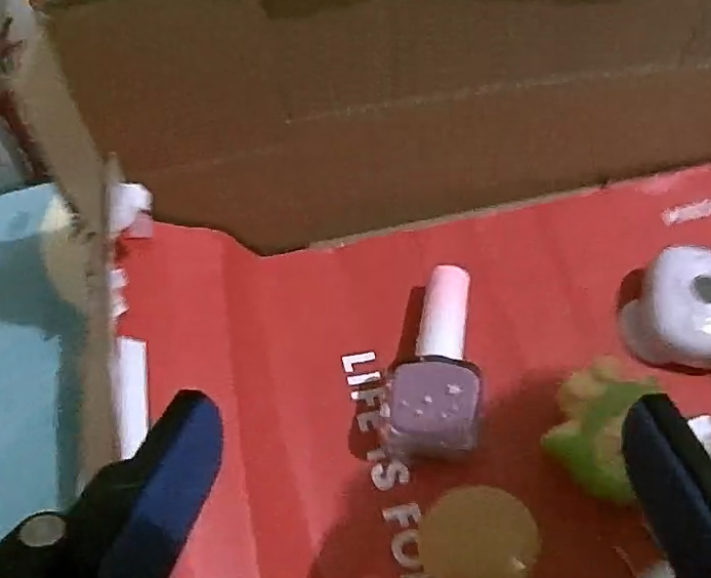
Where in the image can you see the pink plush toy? I don't see a pink plush toy.
Find a gold disc. Give the pixel, then the depth in inches. (482, 540), 7.1 inches
Can you see the lilac nail polish bottle? Reply YES or NO. YES
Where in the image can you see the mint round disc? The camera can't see the mint round disc from here.
